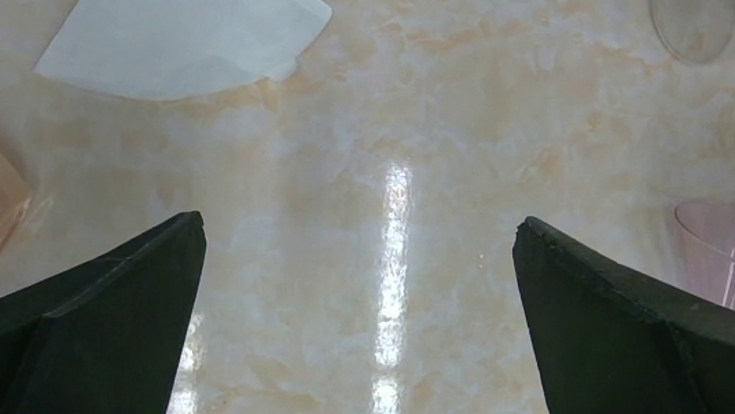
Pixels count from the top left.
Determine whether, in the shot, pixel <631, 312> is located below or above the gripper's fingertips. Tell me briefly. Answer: Pixel <631, 312> appears below the gripper's fingertips in the shot.
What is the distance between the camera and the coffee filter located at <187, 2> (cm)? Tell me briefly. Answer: About 28.8 centimetres from the camera.
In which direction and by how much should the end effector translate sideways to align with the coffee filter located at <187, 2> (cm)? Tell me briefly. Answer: From here, 9.1 centimetres left.
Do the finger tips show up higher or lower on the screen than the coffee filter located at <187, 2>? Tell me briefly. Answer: The finger tips are lower in the frame.
